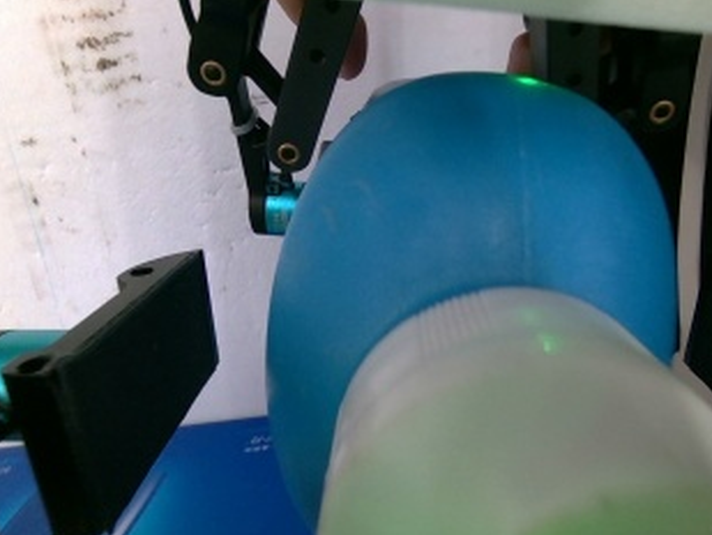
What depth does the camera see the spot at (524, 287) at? 6.7 cm.
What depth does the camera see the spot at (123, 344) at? 7.4 cm.
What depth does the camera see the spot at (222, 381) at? 32.2 cm.
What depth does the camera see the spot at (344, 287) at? 7.3 cm.
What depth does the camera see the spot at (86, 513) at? 6.8 cm.
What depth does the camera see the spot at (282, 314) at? 8.0 cm.
